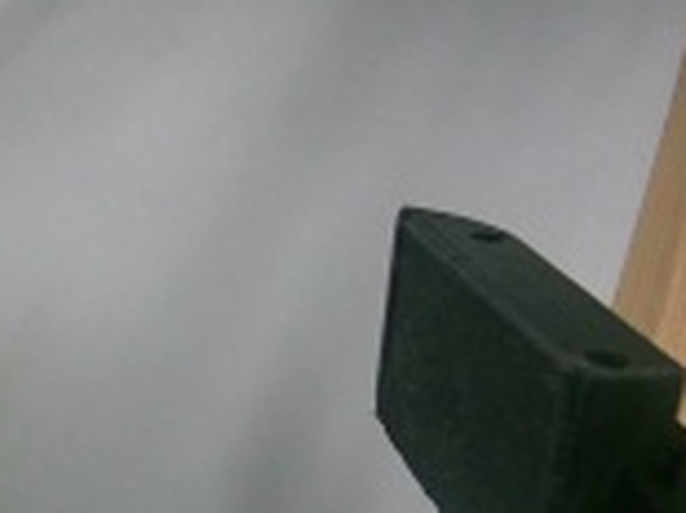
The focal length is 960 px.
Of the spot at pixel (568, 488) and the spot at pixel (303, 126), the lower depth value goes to the spot at pixel (568, 488).
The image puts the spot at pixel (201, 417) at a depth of 17 cm.
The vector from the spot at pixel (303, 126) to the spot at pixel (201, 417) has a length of 8 cm.
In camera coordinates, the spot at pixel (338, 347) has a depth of 18 cm.
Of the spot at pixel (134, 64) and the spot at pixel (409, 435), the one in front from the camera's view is the spot at pixel (409, 435).
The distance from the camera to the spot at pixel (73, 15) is 25 cm.
